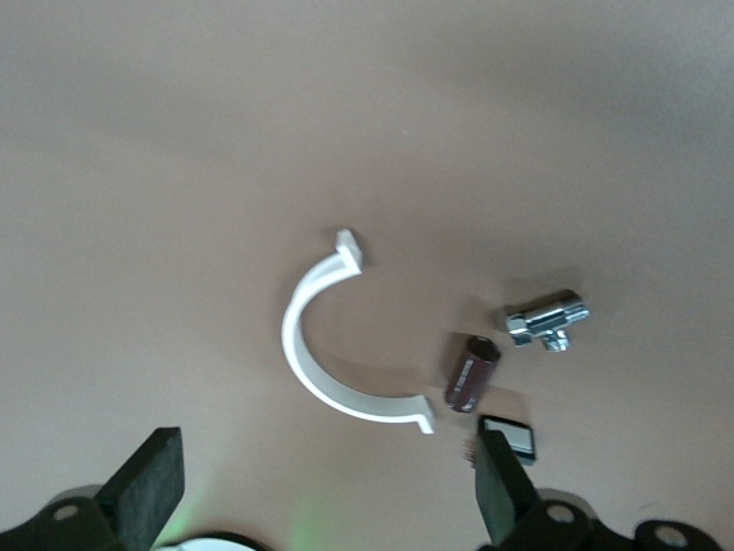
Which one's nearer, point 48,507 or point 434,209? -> Going with point 48,507.
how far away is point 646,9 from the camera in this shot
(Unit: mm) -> Around 280 millimeters.
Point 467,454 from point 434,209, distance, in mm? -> Roughly 258 millimeters.
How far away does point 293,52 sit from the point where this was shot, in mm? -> 310 millimeters from the camera.
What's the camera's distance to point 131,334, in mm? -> Somewhere near 448 millimeters.
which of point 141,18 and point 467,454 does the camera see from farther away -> Point 467,454 is further.
